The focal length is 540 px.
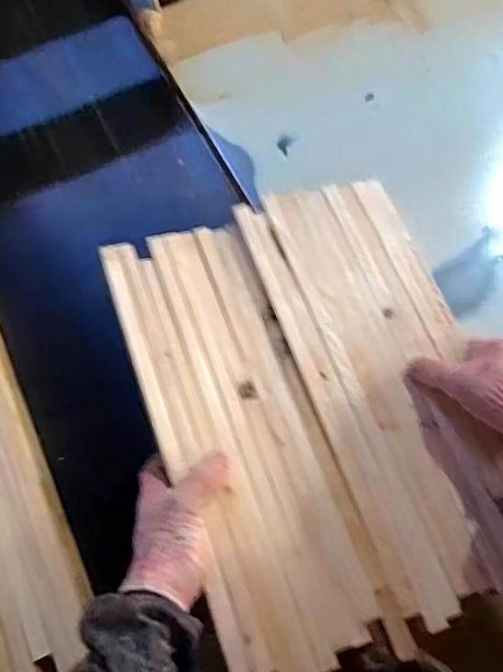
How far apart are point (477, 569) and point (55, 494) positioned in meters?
0.437

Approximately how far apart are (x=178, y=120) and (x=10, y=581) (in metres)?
0.638

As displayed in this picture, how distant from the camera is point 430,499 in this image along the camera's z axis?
0.514 metres

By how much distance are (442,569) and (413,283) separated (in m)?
0.310

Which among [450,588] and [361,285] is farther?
[361,285]

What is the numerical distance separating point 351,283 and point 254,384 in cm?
16.4

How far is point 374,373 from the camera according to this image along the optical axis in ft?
1.894

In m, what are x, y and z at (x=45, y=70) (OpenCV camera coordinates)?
(-0.312, -0.402, 0.908)

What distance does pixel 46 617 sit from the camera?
504mm

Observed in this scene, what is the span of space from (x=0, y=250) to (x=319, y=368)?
476mm

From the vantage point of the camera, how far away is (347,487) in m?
0.526

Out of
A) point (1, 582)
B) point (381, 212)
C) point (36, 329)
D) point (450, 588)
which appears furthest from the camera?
point (36, 329)

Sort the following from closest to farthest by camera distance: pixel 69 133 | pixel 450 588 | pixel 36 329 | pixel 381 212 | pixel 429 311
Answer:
pixel 450 588 → pixel 429 311 → pixel 381 212 → pixel 36 329 → pixel 69 133

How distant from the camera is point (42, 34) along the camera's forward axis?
1016 mm

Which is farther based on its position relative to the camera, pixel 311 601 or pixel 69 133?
pixel 69 133

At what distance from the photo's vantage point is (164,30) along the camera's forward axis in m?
0.898

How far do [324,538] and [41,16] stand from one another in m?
0.981

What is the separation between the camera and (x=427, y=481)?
0.523 m

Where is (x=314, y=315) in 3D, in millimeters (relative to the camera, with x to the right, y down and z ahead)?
(71, -22, 613)

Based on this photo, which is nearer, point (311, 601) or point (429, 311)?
point (311, 601)

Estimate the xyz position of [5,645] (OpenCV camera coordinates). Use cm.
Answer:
(-22.8, 28.6, 49.5)

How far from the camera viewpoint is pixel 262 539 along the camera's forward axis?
1.658ft

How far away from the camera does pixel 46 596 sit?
1.682ft
